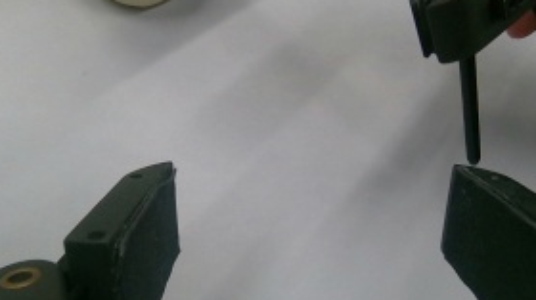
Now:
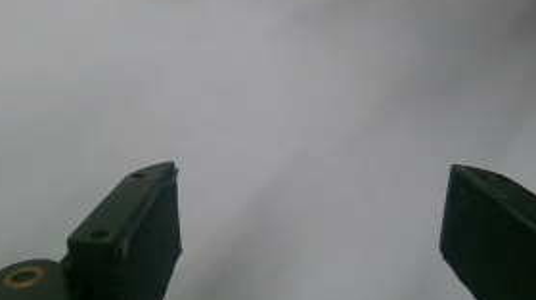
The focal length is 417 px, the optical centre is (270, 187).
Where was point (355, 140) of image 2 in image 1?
[255, 255]
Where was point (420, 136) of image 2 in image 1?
[327, 245]
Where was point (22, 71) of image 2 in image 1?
out of view
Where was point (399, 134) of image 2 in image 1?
[304, 245]
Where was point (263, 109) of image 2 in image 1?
hidden
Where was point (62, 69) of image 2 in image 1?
out of view
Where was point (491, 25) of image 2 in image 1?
[409, 110]
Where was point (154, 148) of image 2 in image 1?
hidden
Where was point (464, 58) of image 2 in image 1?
[379, 149]
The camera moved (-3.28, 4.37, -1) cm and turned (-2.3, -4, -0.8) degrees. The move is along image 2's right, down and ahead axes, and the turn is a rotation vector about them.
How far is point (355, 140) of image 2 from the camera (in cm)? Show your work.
Same point in image 1: (255, 255)
Lens distortion: small
Corrected for the turn = (255, 255) rotated by (2.3, 4, 0.8) degrees = (283, 238)
Shift in y = 238 - 140 = 98 px
Pixels from centre = 238 - 187 = 51 px
Depth = (focal length * move down - pixels from centre * move ahead) / shift = (417 * 4.37 - 51 * (-1)) / 98 = (1822.29 - (-51)) / 98 = 1873.29 / 98 = 19.1 cm
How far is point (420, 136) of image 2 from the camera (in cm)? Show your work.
Same point in image 1: (327, 245)
Lens distortion: small
Corrected for the turn = (327, 245) rotated by (2.3, 4, 0.8) degrees = (356, 230)
Shift in y = 230 - 136 = 94 px
Pixels from centre = 230 - 187 = 43 px
Depth = (focal length * move down - pixels from centre * move ahead) / shift = (417 * 4.37 - 43 * (-1)) / 94 = (1822.29 - (-43)) / 94 = 1865.29 / 94 = 19.8 cm
